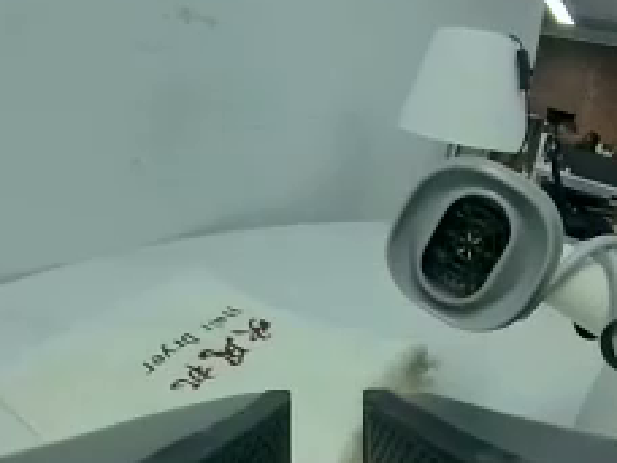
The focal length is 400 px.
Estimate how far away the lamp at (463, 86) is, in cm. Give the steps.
True size ≈ 16.0 cm
Opposite edges: (418, 77), (524, 99)
Size in pixels = √((524 - 418)² + (99 - 77)²) = 108 px
Distance = focal length · true size / size in pixels = 400 · 16.0 / 108 = 59.3 cm
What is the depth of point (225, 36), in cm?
53.7
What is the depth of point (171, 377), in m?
0.266
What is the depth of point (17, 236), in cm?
39.1
